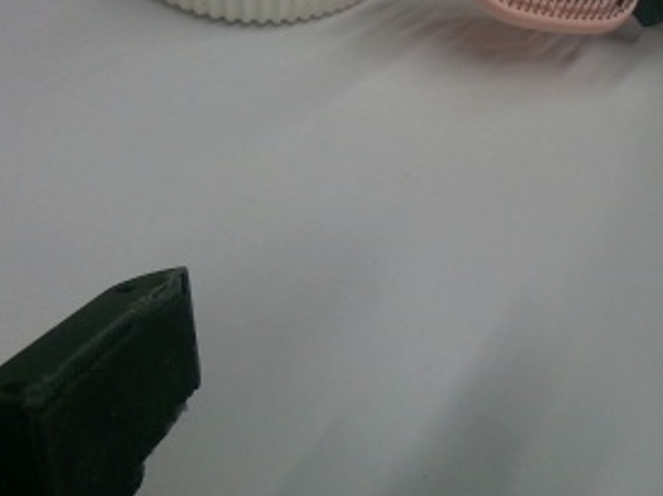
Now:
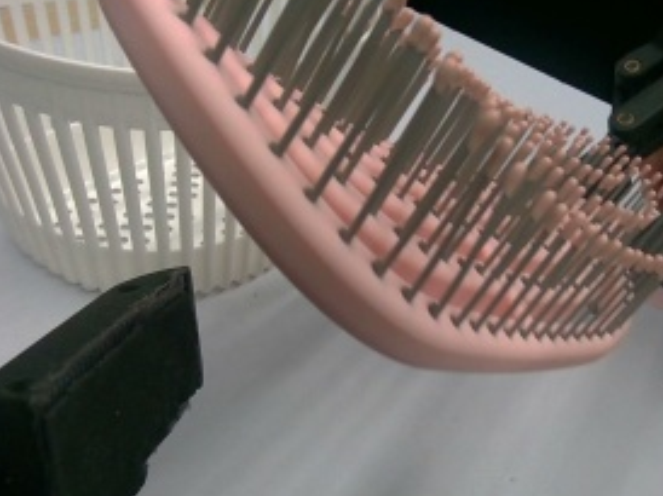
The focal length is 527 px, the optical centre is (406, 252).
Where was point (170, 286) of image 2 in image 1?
on the gripper
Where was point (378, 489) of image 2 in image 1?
[448, 152]
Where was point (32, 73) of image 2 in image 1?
out of view
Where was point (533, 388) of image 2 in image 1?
[576, 104]
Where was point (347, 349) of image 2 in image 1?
[414, 69]
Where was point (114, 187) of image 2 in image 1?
out of view
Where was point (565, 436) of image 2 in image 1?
[603, 135]
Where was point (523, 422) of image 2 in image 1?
[568, 123]
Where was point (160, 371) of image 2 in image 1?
on the gripper
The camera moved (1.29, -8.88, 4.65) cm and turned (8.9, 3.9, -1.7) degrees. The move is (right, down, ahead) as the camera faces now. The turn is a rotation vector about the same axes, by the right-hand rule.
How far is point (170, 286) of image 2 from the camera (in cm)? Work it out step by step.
Match in image 1: it moves with the camera, so can't triangulate
Estimated depth ≈ 9.4 cm
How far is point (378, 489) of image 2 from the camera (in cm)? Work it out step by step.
Match in image 1: (448, 152)
Lens distortion: small
With the camera's turn undone = (448, 152) rotated by (-8.9, -3.9, 1.7) degrees = (413, 236)
Disparity in y = 236 - 489 = -253 px
Pixels from centre = 236 - 252 = -16 px
Depth = (focal length * move down - pixels from centre * move ahead) / disparity = (527 * (-8.88) - (-16) * 4.65) / (-253) = (-4679.76 - (-74.4)) / (-253) = -4605.36 / (-253) = 18.2 cm
